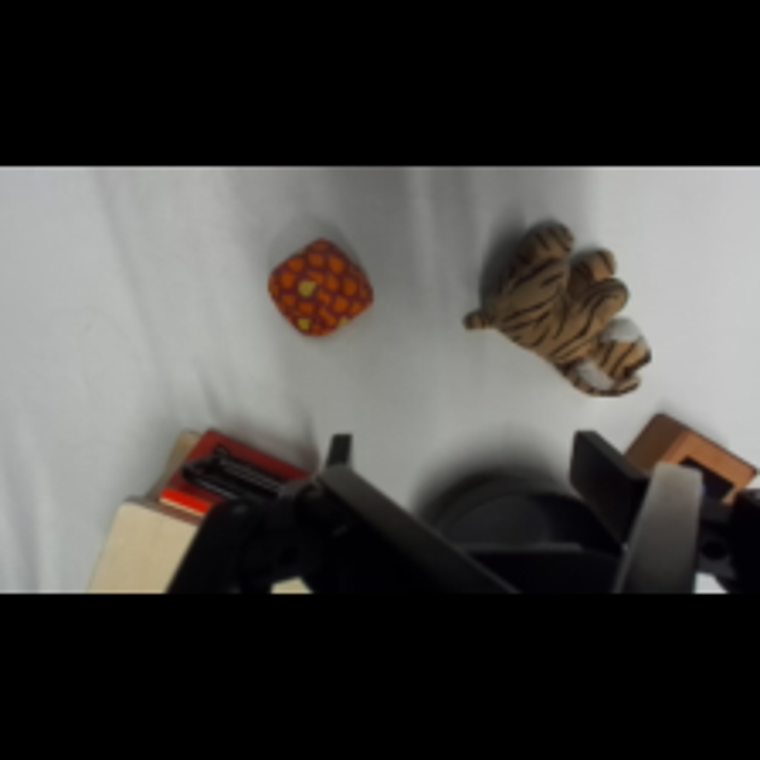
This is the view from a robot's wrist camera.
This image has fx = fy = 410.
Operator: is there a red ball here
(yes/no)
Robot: yes
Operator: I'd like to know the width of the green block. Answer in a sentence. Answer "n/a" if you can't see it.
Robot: n/a
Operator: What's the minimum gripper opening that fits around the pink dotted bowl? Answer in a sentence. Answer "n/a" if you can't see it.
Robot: n/a
